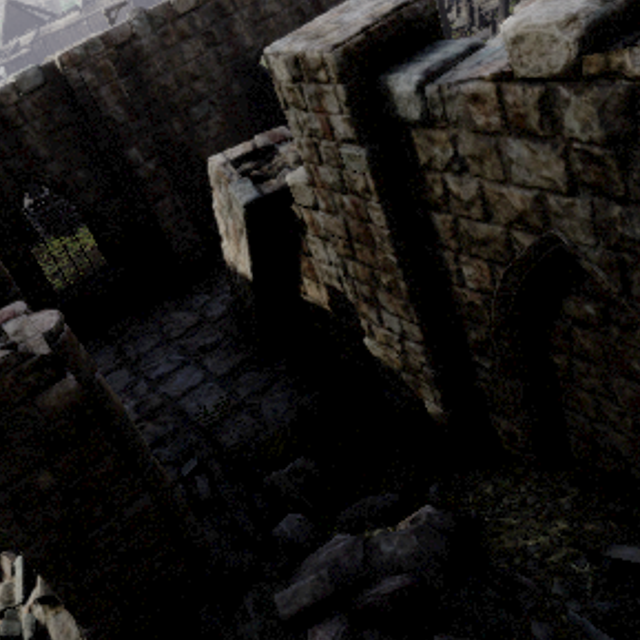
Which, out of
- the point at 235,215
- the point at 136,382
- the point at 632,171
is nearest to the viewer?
the point at 632,171

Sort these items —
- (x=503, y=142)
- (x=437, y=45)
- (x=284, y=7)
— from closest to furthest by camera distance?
(x=503, y=142), (x=437, y=45), (x=284, y=7)

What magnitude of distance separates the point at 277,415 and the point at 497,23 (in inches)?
980

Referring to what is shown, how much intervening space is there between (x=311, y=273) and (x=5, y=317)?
207 inches

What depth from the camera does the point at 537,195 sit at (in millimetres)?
6396

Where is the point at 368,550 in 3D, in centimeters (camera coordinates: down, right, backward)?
(247, 46, -783)

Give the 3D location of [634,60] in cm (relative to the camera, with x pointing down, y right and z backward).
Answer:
(-168, 197, -501)

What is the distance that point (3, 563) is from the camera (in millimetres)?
10697

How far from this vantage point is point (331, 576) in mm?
7472

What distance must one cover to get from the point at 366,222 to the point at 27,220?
1004 inches

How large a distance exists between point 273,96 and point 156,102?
2921mm

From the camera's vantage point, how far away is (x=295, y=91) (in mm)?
7705

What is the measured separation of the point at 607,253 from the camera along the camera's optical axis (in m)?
6.17

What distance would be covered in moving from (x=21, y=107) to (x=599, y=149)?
12.8 meters

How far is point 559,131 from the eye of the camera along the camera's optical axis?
5812 millimetres

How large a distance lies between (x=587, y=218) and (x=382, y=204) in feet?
7.31

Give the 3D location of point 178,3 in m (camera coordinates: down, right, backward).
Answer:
(-7.24, -3.30, -15.84)

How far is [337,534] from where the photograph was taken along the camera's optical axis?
8.07m

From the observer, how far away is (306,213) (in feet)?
32.7

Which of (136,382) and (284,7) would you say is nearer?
(136,382)

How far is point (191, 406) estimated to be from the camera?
13.2 m

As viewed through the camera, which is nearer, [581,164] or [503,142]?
[581,164]

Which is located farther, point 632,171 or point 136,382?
point 136,382
